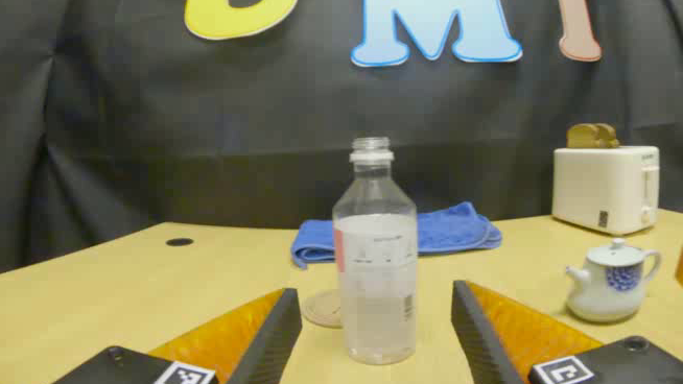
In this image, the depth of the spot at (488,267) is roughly 0.413 m.
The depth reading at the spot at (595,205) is 0.440 m.
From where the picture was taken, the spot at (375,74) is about 0.624 m away.
